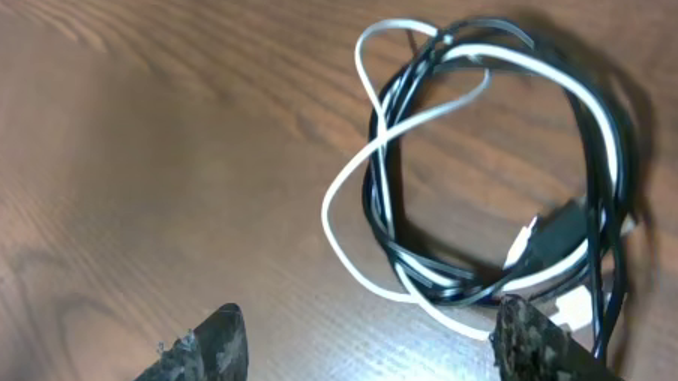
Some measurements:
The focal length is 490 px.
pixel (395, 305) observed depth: 259 mm
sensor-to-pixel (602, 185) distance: 200 mm
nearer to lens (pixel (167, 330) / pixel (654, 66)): pixel (654, 66)
